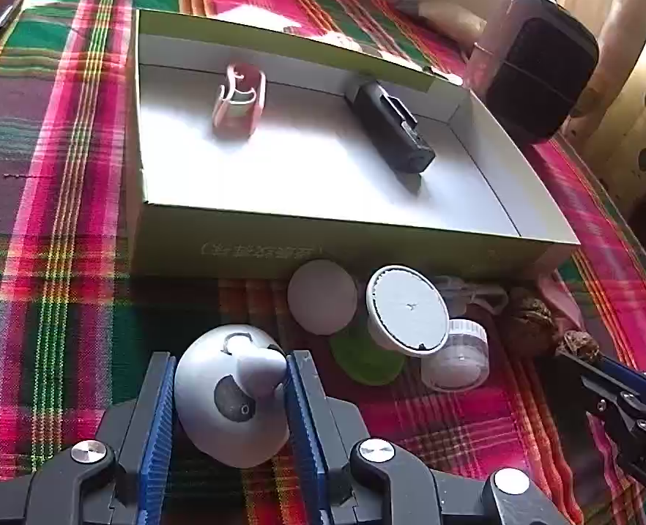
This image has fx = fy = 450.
viewer distance to the surface at x=466, y=80 (m) = 0.36
farther target (the surface at x=484, y=486, the surface at x=314, y=13) = surface at x=314, y=13
measured distance the surface at x=466, y=80 to the surface at x=328, y=337 (m) = 0.30
the surface at x=371, y=322 camera range (m) = 0.14
depth of the surface at x=65, y=202 (m) = 0.15
